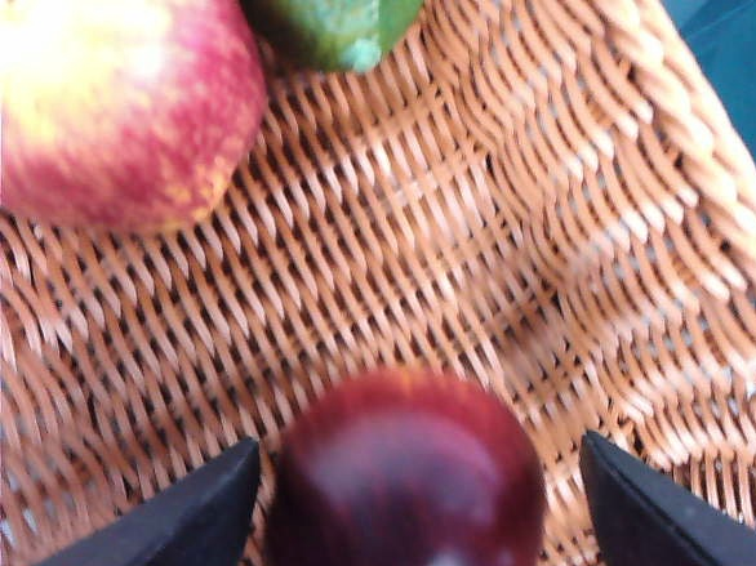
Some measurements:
sideways and vertical correction to aim the gripper at the apple? Approximately 56 millimetres to the left and 67 millimetres up.
How far is the apple in front of your fingers, counting only the gripper's forward direction? 9 millimetres or so.
What distance is the plum from the camera at? Its depth is about 106 millimetres.
